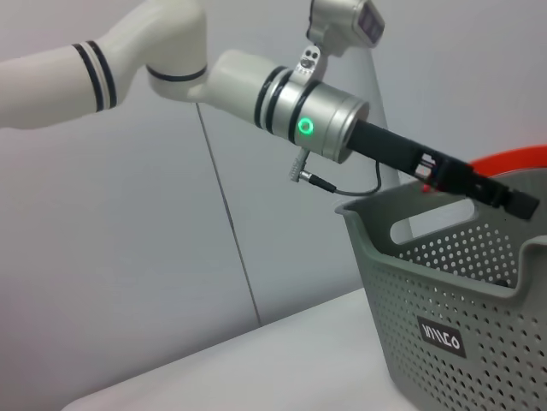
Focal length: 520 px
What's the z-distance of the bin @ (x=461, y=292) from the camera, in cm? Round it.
36
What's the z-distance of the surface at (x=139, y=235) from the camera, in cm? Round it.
79
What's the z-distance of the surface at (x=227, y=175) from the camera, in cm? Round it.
83
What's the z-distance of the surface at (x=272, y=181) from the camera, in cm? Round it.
85
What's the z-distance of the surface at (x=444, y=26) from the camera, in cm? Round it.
69
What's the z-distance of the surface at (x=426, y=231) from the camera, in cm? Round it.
89
